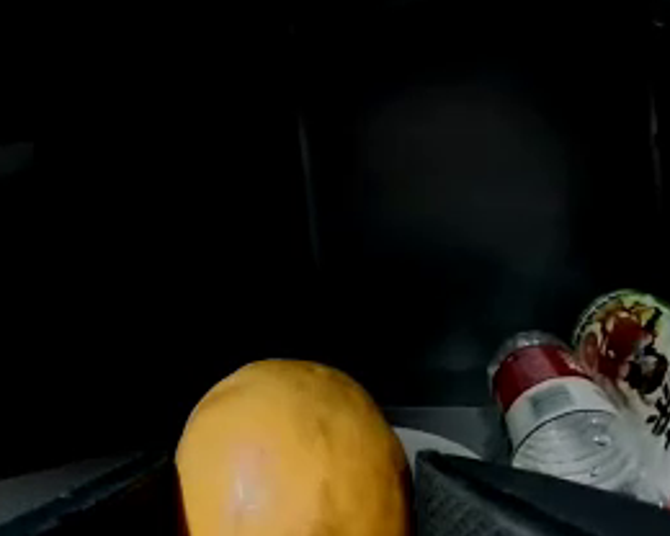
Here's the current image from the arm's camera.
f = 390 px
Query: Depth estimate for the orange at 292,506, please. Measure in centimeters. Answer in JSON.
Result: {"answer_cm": 7}
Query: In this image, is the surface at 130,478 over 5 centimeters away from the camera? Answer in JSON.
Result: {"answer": true}
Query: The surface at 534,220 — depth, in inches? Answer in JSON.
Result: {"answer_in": 12}
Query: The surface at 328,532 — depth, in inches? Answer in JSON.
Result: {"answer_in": 3}
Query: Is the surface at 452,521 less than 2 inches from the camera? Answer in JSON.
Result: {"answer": false}
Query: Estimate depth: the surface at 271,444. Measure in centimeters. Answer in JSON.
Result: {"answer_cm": 8}
